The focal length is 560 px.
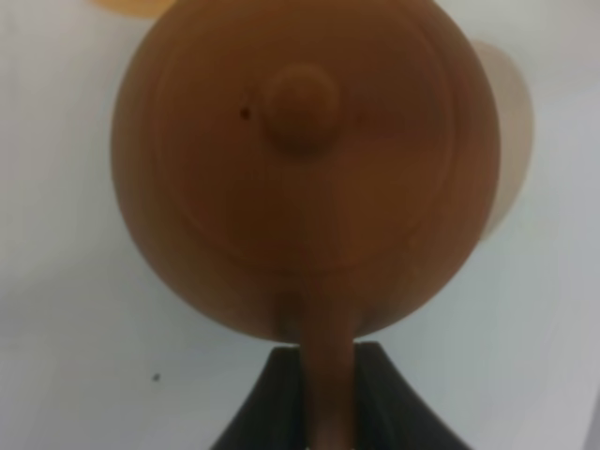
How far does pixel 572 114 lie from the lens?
0.329m

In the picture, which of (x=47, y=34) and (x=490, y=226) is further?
(x=490, y=226)

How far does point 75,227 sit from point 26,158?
0.030 meters

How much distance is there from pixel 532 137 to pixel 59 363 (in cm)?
26.2

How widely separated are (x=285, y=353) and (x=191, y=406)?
0.534ft

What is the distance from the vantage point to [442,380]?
1.120ft

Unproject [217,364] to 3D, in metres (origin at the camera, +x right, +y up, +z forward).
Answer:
(-0.037, -0.062, 0.258)

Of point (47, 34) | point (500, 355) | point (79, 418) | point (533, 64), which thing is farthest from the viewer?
point (500, 355)

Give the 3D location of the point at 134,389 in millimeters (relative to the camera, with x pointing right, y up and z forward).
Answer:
(-69, -68, 241)

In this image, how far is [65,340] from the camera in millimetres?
220

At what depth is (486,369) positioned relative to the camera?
361 mm

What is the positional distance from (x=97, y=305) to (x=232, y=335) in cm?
6.3

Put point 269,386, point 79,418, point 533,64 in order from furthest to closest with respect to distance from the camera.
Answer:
point 533,64, point 79,418, point 269,386

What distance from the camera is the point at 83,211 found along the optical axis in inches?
8.25

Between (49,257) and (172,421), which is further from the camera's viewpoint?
(172,421)

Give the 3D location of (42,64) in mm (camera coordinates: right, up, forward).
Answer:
(-84, 54, 189)

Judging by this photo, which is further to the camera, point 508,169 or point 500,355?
point 500,355

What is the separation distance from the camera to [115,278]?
223 mm

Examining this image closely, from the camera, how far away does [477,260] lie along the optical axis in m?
0.324

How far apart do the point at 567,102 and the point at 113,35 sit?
0.251 meters

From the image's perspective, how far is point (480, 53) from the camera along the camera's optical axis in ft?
0.907

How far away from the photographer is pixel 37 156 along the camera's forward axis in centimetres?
19.6

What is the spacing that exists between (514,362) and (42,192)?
30.6 centimetres
